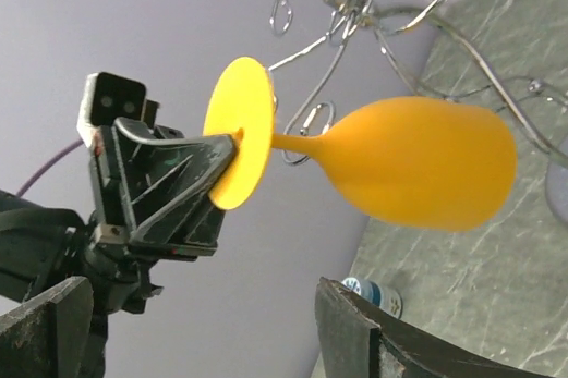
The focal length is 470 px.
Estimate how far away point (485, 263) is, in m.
0.547
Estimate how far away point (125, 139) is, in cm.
31.3
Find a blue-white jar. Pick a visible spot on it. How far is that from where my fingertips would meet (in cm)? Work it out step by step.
Where the fingertips would meet: at (202, 292), depth: about 14.9 cm
Blue-white jar: at (387, 292), depth: about 64.8 cm
Forward = object depth - fingertip depth = 64.8 - 14.9 = 49.9 cm
Right of the fingertips: about 23.4 cm
Down from the fingertips: about 6.3 cm
Straight-line distance = sqrt(forward^2 + right^2 + down^2) = sqrt(49.9^2 + 23.4^2 + 6.3^2) = 55.5 cm
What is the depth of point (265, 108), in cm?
21.1
